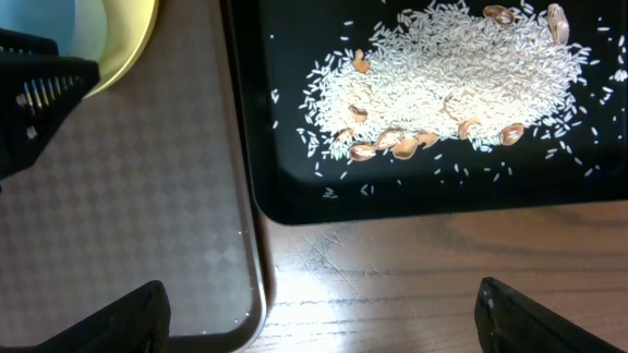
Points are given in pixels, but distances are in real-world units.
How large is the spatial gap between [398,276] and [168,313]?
0.217 metres

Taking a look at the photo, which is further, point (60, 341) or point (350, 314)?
point (350, 314)

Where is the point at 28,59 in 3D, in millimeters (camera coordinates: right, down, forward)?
(-155, -64, 191)

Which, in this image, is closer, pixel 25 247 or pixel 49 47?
pixel 49 47

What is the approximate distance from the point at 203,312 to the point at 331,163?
167 millimetres

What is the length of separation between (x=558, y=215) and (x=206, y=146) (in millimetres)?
274

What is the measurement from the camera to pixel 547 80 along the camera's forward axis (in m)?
0.247

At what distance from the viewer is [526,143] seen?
0.834 feet

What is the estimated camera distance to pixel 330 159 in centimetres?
27.2

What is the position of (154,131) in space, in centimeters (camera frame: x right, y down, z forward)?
(-12.9, -3.7, 28.6)

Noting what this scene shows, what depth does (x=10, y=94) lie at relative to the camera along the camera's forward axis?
0.588 feet

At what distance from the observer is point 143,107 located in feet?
0.934

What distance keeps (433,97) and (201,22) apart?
7.24 inches

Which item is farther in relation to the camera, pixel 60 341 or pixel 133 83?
pixel 133 83

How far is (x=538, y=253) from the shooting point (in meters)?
0.265

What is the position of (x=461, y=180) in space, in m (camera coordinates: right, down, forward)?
(0.110, 0.003, 0.263)

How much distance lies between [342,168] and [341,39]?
95 millimetres

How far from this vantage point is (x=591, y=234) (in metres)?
0.259

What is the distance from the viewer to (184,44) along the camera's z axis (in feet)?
0.902

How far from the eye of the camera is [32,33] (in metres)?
0.281

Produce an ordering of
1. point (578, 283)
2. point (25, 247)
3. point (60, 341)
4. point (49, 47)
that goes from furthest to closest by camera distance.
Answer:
point (25, 247)
point (578, 283)
point (49, 47)
point (60, 341)

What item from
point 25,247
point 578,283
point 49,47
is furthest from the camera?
point 25,247

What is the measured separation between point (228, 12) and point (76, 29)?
12.4 cm
